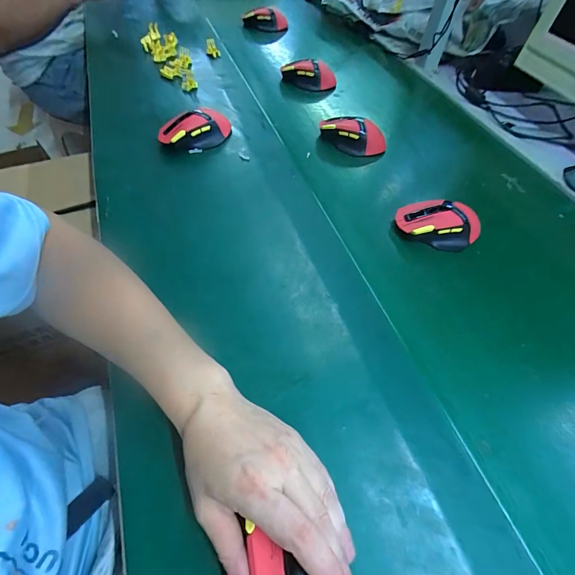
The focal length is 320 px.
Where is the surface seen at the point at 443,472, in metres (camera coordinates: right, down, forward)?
(0.140, 0.167, 0.289)

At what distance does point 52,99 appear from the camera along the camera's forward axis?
40.28 inches

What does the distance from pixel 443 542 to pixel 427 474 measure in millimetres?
48

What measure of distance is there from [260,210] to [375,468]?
35.7 cm

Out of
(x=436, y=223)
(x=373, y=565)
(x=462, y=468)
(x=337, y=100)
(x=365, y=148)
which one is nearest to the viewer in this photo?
(x=373, y=565)

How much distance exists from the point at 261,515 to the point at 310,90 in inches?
28.26

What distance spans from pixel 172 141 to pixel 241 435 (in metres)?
0.46

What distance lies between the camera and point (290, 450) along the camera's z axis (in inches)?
9.46

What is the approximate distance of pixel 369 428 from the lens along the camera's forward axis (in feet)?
1.00

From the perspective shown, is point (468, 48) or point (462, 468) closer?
point (462, 468)

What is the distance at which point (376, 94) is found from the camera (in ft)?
2.19

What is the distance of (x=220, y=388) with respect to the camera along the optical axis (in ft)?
0.90

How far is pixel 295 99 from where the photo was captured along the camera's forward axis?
651 millimetres

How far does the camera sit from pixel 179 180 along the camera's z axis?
501 mm

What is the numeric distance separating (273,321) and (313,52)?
2.630ft

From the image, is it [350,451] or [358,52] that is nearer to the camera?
[350,451]

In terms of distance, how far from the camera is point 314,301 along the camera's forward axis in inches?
14.82

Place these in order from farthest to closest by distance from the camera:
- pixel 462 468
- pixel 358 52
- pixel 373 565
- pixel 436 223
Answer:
pixel 358 52 > pixel 436 223 > pixel 462 468 > pixel 373 565

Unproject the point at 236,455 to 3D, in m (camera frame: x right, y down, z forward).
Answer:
(-0.037, 0.122, 0.232)

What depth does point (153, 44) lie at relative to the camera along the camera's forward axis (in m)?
0.73

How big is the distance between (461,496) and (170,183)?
523 millimetres

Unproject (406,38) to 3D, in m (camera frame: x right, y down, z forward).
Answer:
(0.284, -0.593, 0.766)

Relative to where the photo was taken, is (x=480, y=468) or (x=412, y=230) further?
(x=412, y=230)
